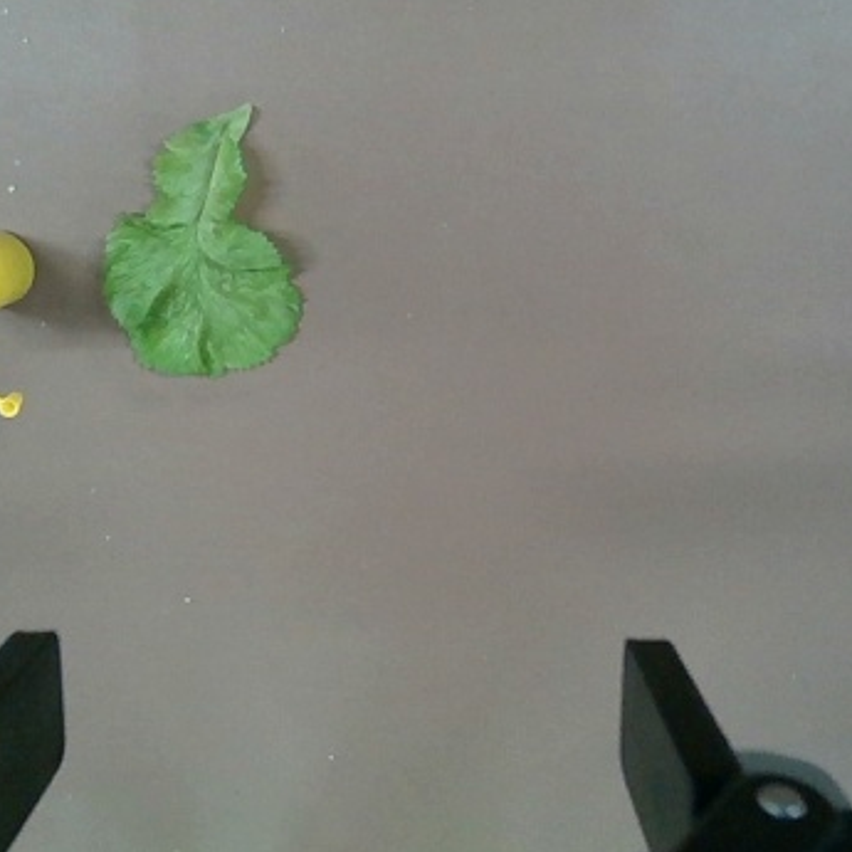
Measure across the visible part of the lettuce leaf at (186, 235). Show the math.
Real size ≈ 14.8 cm
Endpoints: (162, 146), (225, 374)
Apparent size = √((225 − 162)² + (374 − 146)²) = 237 px
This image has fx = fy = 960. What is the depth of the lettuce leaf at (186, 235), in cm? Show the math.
Distance = focal length × real size ÷ apparent size = 960 × 14.8 ÷ 237 = 59.9 cm
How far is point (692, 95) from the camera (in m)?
0.590
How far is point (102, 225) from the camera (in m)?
0.597
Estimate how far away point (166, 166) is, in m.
0.583
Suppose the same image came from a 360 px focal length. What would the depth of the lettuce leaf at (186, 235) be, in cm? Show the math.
Distance = focal length × real size ÷ apparent size = 360 × 14.8 ÷ 237 = 22.5 cm
